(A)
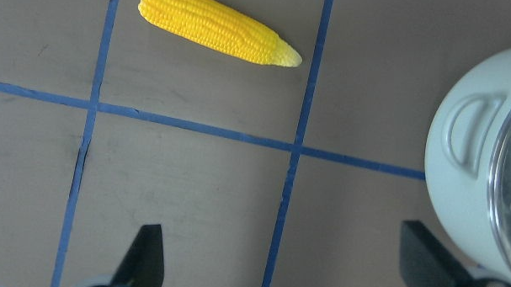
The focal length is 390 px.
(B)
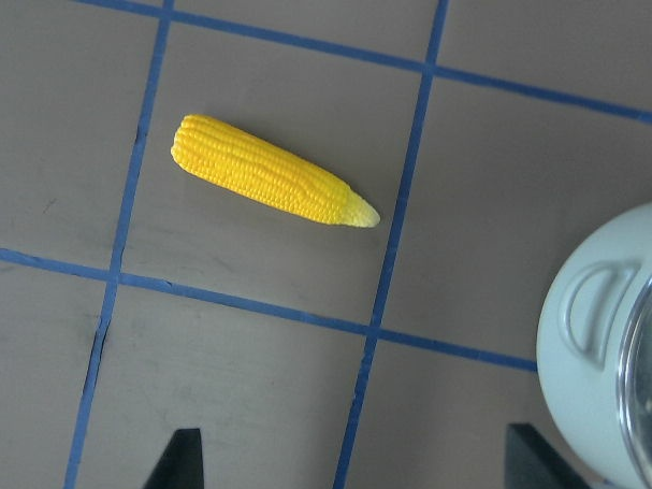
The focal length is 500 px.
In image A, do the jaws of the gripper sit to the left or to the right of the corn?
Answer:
Right
